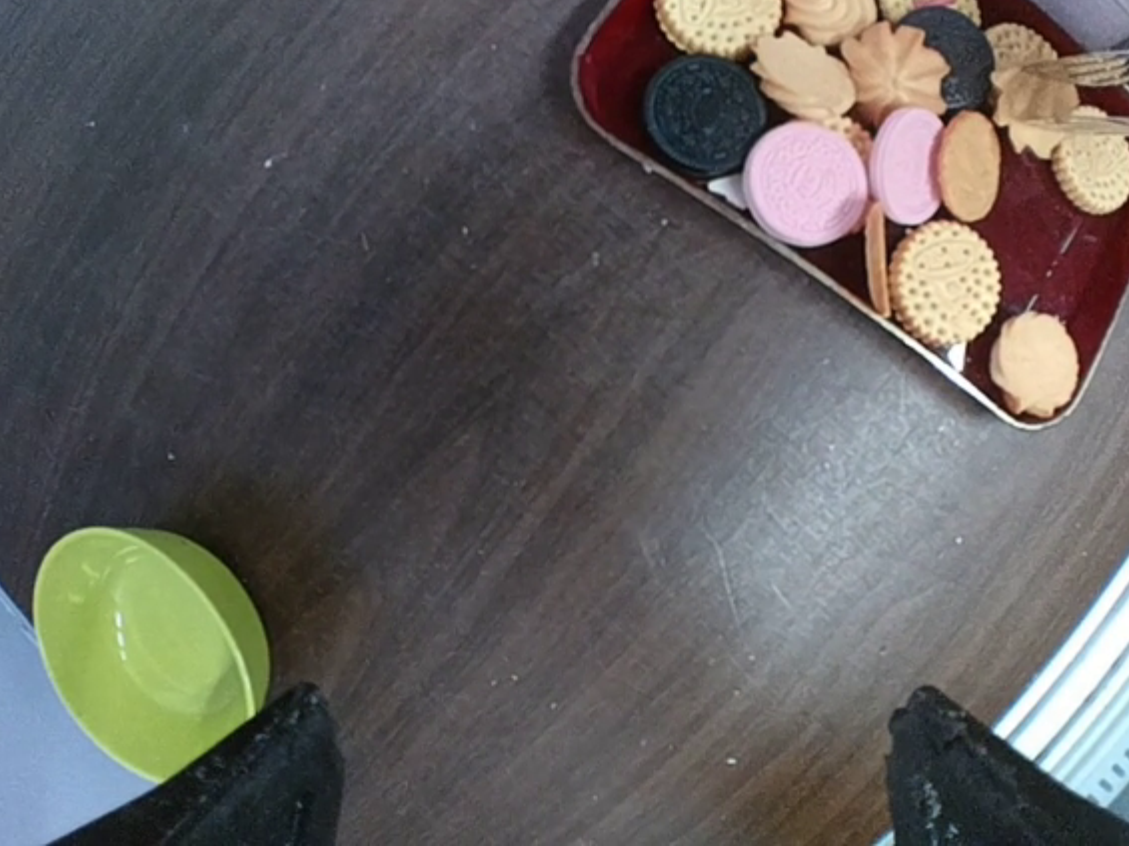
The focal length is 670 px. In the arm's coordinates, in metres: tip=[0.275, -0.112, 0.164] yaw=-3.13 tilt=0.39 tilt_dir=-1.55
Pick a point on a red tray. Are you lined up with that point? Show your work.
Red tray: at (1066, 261)
Spot straight below the gripper: (616, 512)
Gap right in the image: about 0.195 m
Gap up in the image: about 0.102 m
Image right, in the arm's axes = (cos(yaw), sin(yaw)) = (cos(-3.13), sin(-3.13)) = (-1.000, -0.012)
Image up, in the arm's axes = (-sin(yaw), cos(yaw)) = (0.012, -1.000)
Move = gap right * image right + gap up * image up = 0.195 * (-1.000, -0.012) + 0.102 * (0.012, -1.000) = (-0.194, -0.104) m
New position = tip + move = (0.275, -0.112) + (-0.194, -0.104) = (0.081, -0.216) m
Distance to move = sqrt((-0.194)^2 + (-0.104)^2) = 0.220 m
Lined up (within 0.02 m)? 0.220 >= 0.02, so no
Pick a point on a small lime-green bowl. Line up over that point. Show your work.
Small lime-green bowl: at (152, 635)
Spot straight below the gripper: (616, 512)
Gap right in the image: about -0.205 m
Gap up in the image: about -0.062 m
Image right, in the arm's axes = (cos(yaw), sin(yaw)) = (cos(-3.13), sin(-3.13)) = (-1.000, -0.012)
Image up, in the arm's axes = (-sin(yaw), cos(yaw)) = (0.012, -1.000)
Move = gap right * image right + gap up * image up = -0.205 * (-1.000, -0.012) + (-0.062) * (0.012, -1.000) = (0.204, 0.064) m
New position = tip + move = (0.275, -0.112) + (0.204, 0.064) = (0.479, -0.048) m
Distance to move = sqrt(0.204^2 + 0.064^2) = 0.214 m
Lined up already (within 0.02 m)? 0.214 >= 0.02, so no
